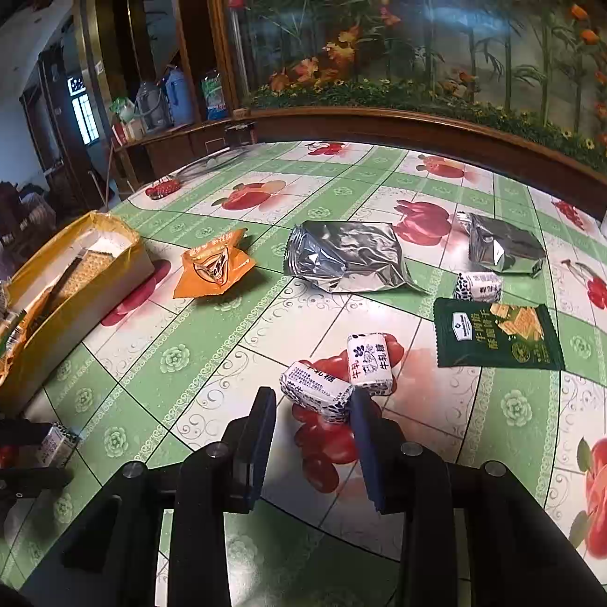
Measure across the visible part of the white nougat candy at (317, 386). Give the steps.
Real size ≈ 1.9 cm
Edge pixels: (308, 408), (324, 372)
Size in the image = √((324 - 308)² + (408 - 372)²) = 39 px
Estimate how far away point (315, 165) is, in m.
0.375
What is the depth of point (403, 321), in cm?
17.3
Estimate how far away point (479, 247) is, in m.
0.185
